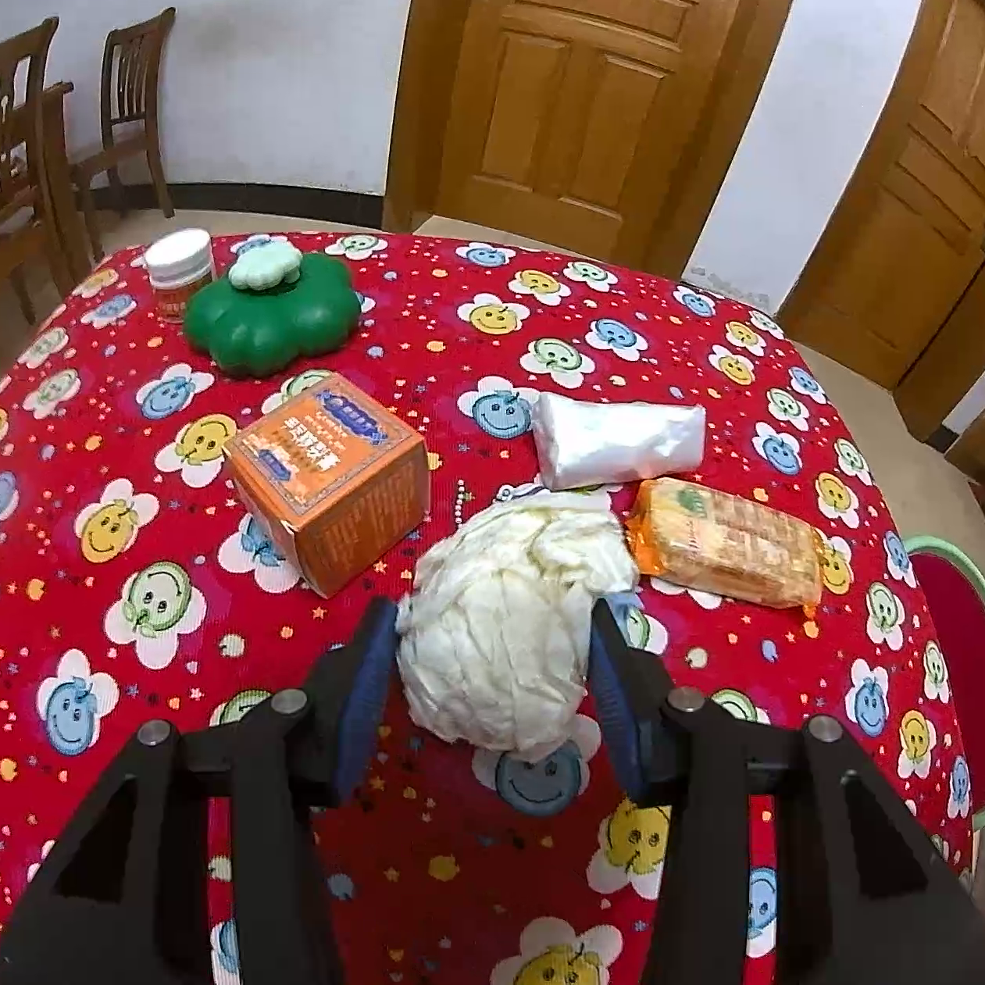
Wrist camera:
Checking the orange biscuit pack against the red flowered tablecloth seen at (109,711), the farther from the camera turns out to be the orange biscuit pack.
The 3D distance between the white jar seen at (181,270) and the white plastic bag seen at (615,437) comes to 9 inches.
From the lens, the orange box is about 5 inches away.
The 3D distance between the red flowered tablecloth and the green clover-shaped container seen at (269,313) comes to 7 inches.
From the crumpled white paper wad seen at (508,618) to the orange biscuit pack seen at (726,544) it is 4 inches.
